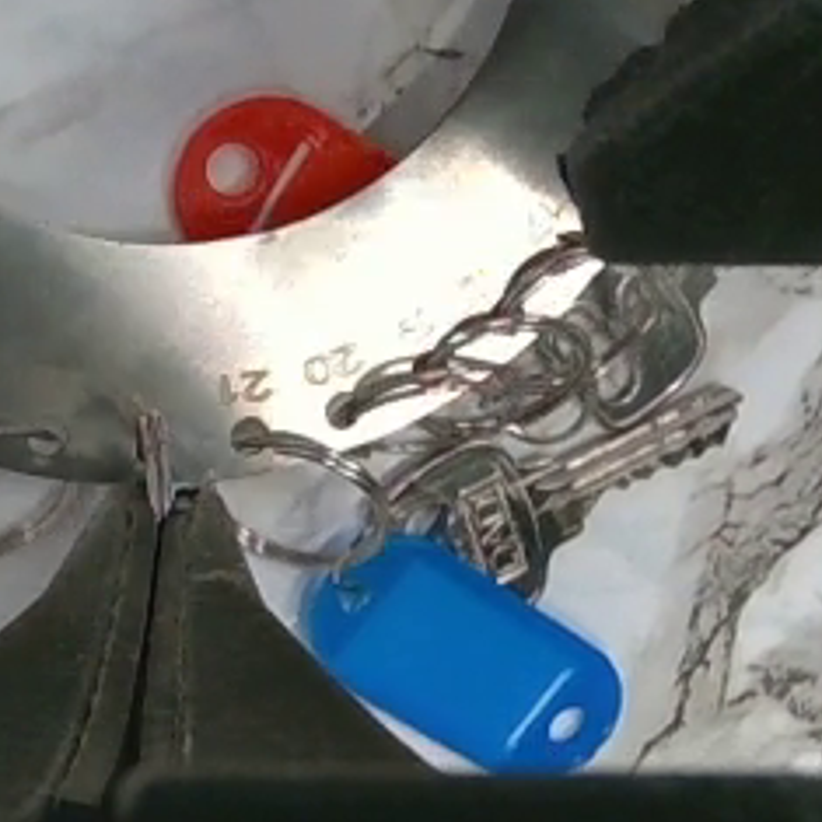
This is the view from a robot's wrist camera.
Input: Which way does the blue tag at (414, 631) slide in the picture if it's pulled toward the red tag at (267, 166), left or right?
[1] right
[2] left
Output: [2] left
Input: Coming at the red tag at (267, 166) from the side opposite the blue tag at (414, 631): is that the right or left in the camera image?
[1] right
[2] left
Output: [2] left
